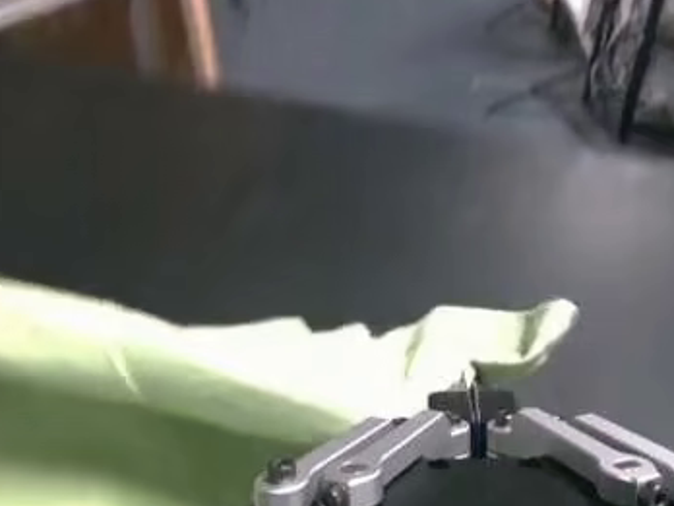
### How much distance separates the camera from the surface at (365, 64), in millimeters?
2761 millimeters.

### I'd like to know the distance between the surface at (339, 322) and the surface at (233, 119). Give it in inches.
10.3 inches.

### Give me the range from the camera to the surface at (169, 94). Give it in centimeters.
59.6 centimeters.

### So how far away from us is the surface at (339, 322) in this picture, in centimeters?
36.4 centimeters.

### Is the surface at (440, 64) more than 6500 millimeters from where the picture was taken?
No.

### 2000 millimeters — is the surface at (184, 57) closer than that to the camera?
Yes.

